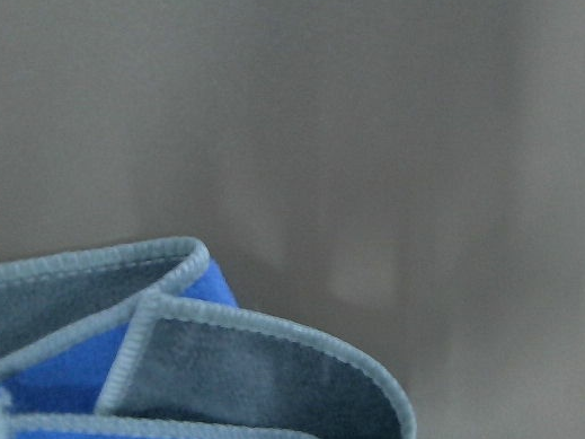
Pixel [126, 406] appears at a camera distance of 5.8 in.
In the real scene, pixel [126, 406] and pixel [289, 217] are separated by 2.8 in, point to point.
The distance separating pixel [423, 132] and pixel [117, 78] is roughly 3.7 in.
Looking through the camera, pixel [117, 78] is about 6.1 in away.
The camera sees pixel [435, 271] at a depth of 6.6 in.
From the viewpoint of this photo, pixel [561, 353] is 6.9 in away.
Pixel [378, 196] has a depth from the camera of 6.4 in.
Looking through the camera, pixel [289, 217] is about 6.4 in away.
